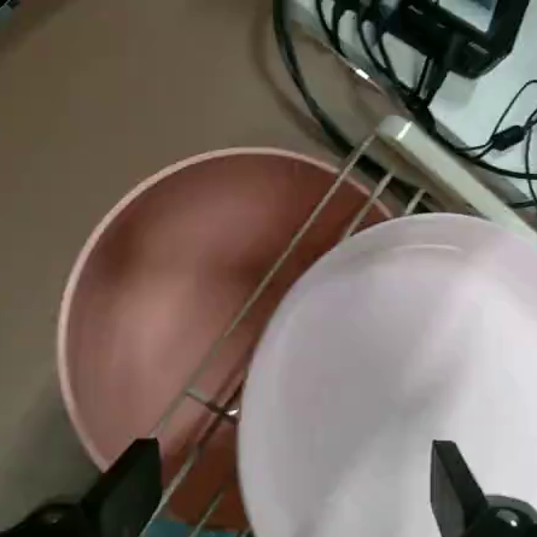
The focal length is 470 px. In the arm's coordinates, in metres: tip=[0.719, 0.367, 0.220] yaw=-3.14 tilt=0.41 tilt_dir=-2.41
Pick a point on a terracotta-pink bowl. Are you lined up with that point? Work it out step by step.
Terracotta-pink bowl: at (164, 278)
Spot straight below the gripper: (276, 432)
Offset right in the picture ≈ -0.051 m
Offset up in the picture ≈ 0.083 m
Picture right, in the arm's axes = (cos(yaw), sin(yaw)) = (cos(-3.14), sin(-3.14)) = (-1.000, -0.002)
Picture up, in the arm's axes = (-sin(yaw), cos(yaw)) = (0.002, -1.000)
Move = offset right × picture right + offset up × picture up = -0.051 × (-1.000, -0.002) + 0.083 × (0.002, -1.000) = (0.051, -0.083) m
Goal = tip + move = (0.719, 0.367) + (0.051, -0.083) = (0.770, 0.284) m
Distance to move = √(0.051² + (-0.083)²) = 0.097 m
Lined up (within 0.02 m)? 0.097 ≥ 0.02, so no
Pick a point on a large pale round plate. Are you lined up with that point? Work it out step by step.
Large pale round plate: at (430, 397)
Spot straight below the gripper: (276, 432)
Offset right in the picture ≈ 0.073 m
Offset up in the picture ≈ 0.012 m
Picture right, in the arm's axes = (cos(yaw), sin(yaw)) = (cos(-3.14), sin(-3.14)) = (-1.000, -0.002)
Picture up, in the arm's axes = (-sin(yaw), cos(yaw)) = (0.002, -1.000)
Move = offset right × picture right + offset up × picture up = 0.073 × (-1.000, -0.002) + 0.012 × (0.002, -1.000) = (-0.073, -0.012) m
Goal = tip + move = (0.719, 0.367) + (-0.073, -0.012) = (0.646, 0.355) m
Distance to move = √((-0.073)² + (-0.012)²) = 0.074 m
Lined up (within 0.02 m)? 0.074 ≥ 0.02, so no
